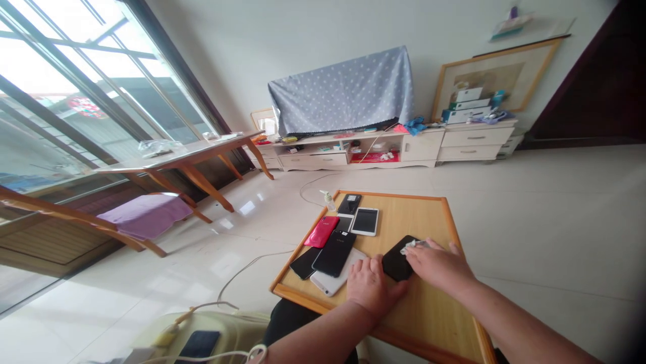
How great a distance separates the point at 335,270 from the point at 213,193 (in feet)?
5.35

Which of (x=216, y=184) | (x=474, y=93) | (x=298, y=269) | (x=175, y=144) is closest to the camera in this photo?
(x=298, y=269)

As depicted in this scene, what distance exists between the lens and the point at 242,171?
2745 mm

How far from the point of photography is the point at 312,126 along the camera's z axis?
185.7 centimetres

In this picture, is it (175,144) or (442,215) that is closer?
(442,215)

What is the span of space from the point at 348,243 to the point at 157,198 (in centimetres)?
178.4

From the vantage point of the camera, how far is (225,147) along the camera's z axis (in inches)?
58.78

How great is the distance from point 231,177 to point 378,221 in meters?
2.43

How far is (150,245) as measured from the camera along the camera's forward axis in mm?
1305

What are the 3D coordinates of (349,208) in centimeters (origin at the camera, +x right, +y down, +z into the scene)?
(9.8, 11.4, 63.5)

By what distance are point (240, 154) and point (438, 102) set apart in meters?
2.73

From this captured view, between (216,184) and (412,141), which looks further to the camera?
(216,184)

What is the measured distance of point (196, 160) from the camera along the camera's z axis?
4.304ft

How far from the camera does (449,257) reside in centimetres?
31.0

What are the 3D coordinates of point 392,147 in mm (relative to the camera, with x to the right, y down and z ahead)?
(846, -643, 2006)

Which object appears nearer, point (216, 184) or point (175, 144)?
point (175, 144)

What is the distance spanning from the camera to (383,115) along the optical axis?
61.00 inches

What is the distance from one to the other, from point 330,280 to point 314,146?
1.90m

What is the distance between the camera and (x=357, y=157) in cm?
195.8

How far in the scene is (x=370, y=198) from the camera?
26.67 inches

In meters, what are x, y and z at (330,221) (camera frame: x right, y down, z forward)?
(0.022, 0.167, 0.584)

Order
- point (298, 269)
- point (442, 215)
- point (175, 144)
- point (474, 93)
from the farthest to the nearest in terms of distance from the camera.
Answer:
1. point (175, 144)
2. point (474, 93)
3. point (442, 215)
4. point (298, 269)

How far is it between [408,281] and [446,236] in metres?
0.21
